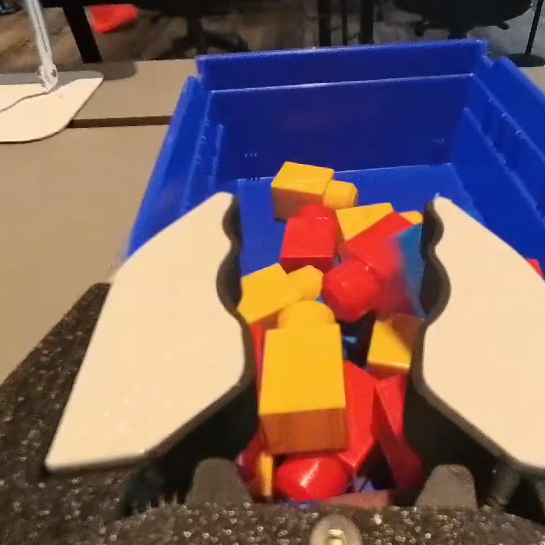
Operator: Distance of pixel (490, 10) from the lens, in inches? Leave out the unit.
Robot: 67
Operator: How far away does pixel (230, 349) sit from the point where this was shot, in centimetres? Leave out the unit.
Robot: 8
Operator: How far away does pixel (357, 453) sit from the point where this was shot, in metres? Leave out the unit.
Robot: 0.18
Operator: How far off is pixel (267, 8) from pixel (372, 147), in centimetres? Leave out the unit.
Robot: 347
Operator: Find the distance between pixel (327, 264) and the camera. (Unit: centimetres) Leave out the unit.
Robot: 27
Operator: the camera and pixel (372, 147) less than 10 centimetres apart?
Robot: nope
